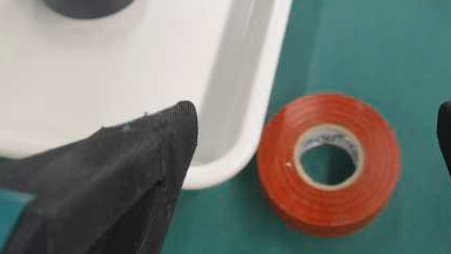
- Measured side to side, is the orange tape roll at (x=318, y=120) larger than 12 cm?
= No.
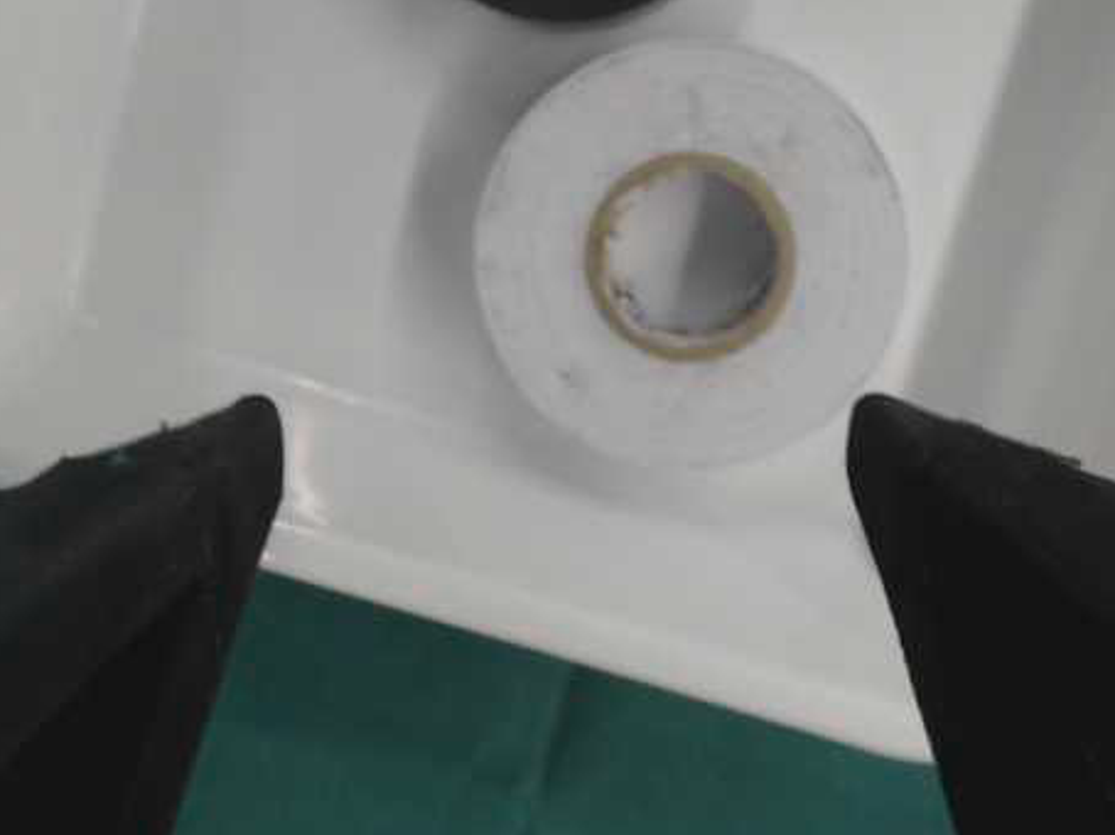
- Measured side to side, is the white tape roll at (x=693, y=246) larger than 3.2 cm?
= Yes.
